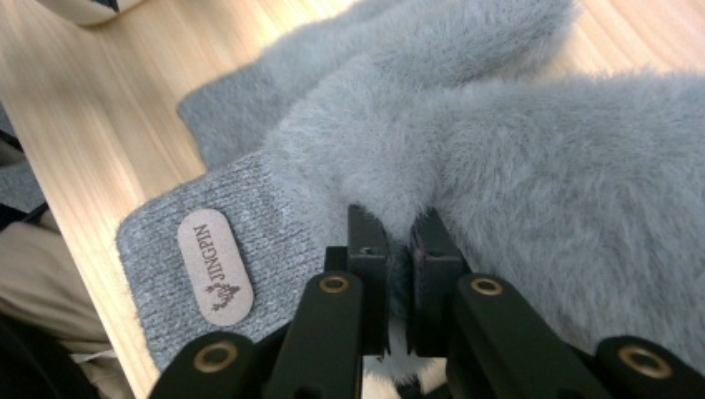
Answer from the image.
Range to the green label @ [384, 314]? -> can't see any green label
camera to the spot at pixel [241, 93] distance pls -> 20.1 centimeters
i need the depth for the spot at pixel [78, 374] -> 30.3 centimeters
